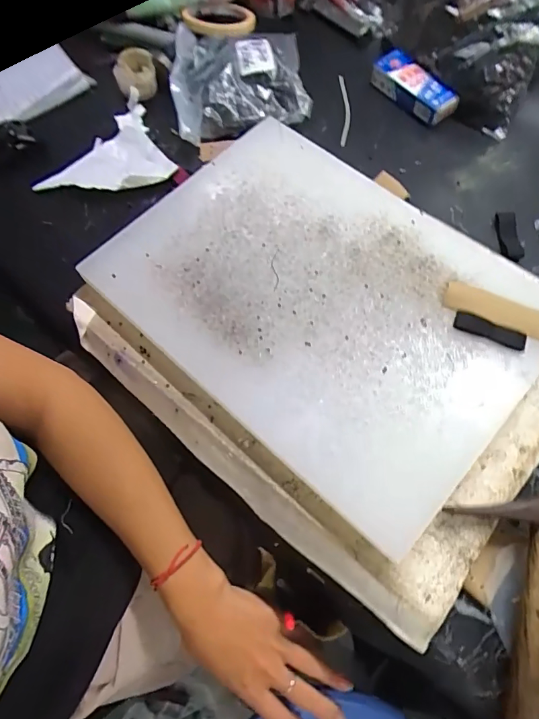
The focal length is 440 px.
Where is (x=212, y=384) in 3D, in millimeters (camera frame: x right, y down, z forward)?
(-46, 21, 362)

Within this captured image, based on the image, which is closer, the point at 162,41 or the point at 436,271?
the point at 436,271

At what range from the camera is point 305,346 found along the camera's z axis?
365 mm

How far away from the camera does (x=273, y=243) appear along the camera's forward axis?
0.41 metres

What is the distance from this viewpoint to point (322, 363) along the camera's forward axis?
0.36 m

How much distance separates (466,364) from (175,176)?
1.217 ft

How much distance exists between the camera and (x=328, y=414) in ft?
1.11

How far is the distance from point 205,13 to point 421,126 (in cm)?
35.4

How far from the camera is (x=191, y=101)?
1.764 feet

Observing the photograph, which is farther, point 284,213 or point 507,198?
point 507,198

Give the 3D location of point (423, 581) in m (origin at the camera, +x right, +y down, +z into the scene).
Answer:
(0.109, 0.157, 0.314)

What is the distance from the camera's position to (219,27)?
598 mm

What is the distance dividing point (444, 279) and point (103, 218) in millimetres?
368

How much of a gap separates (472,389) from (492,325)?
2.34 inches

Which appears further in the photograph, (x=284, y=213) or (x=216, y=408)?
(x=284, y=213)

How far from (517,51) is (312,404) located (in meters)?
0.44

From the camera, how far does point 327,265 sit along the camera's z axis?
1.292 ft

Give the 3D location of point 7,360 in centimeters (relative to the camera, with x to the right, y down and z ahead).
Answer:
(-18.9, 0.1, 31.9)

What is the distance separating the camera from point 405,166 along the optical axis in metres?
0.51

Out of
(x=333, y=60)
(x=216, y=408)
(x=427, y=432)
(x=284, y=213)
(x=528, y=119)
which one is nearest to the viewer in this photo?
(x=427, y=432)

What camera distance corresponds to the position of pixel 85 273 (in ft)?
1.32

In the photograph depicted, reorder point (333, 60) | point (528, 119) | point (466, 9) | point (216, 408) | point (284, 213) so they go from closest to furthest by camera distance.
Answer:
point (216, 408) < point (284, 213) < point (466, 9) < point (528, 119) < point (333, 60)

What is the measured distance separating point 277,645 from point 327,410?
205 millimetres
